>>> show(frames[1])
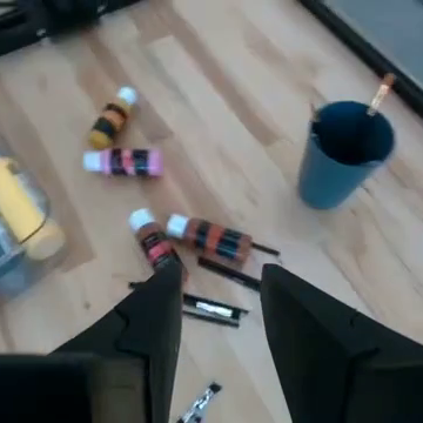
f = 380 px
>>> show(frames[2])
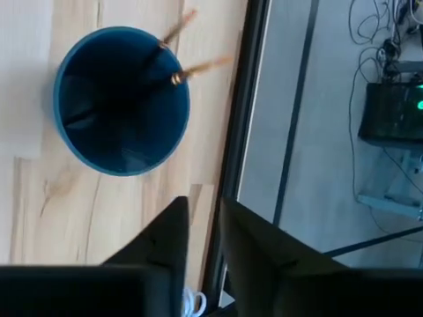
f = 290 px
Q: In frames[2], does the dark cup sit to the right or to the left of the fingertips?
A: left
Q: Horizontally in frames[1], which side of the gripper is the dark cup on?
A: right
